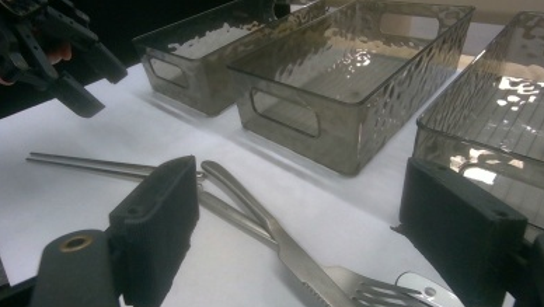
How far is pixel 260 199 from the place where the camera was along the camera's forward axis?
0.27 meters

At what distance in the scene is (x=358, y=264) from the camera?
0.21 meters

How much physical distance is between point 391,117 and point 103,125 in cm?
35.7

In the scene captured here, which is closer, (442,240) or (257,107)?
(442,240)

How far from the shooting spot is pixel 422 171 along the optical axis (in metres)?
0.09

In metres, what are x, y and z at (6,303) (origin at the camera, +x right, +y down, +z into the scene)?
(-0.048, 0.027, 0.055)

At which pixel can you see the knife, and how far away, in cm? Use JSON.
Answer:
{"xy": [283, 254], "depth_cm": 21.0}

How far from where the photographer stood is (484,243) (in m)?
0.06

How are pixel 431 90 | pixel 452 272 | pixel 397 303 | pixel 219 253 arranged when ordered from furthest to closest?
pixel 431 90 > pixel 219 253 > pixel 397 303 > pixel 452 272

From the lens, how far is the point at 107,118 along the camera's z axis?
414 millimetres

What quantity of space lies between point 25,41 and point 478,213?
0.32 metres

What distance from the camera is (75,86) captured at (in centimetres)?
26.3

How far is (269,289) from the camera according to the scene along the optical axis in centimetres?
20.4

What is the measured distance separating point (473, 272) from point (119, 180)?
0.32 m

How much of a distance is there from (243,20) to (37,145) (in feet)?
1.24

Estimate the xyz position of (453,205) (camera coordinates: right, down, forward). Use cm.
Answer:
(4.4, 1.3, 7.3)

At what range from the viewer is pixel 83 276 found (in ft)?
0.18

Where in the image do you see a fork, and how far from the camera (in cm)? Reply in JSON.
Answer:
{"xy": [373, 299], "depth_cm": 18.7}

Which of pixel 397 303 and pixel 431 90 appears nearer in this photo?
pixel 397 303
